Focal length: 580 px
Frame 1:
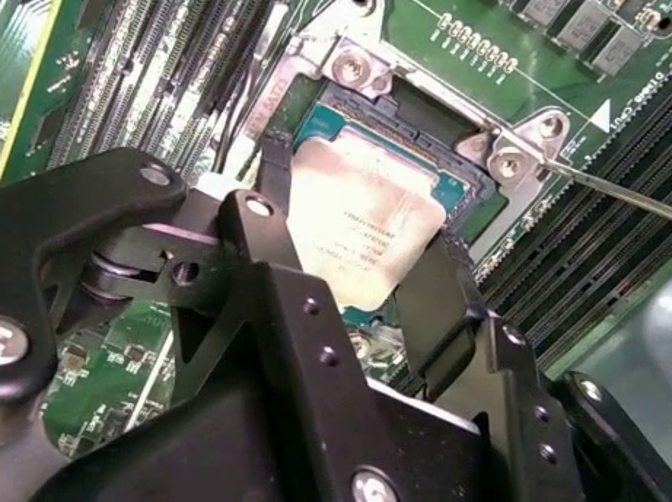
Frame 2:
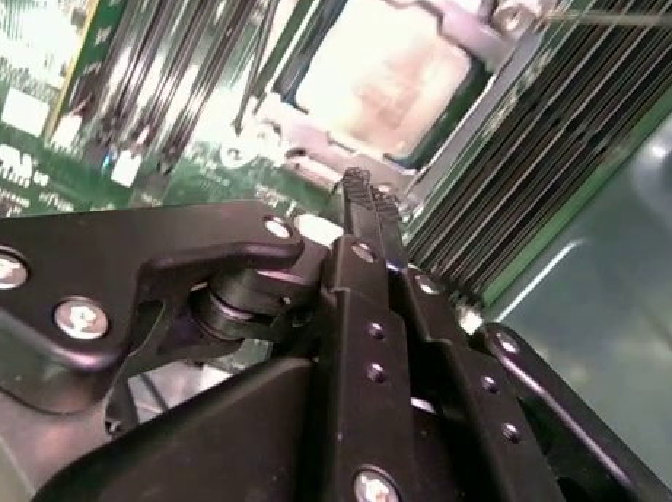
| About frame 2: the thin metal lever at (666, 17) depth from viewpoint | 17.6 cm. |
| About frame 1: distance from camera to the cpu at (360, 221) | 14.5 cm. |
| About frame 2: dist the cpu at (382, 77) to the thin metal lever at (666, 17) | 8.7 cm. |
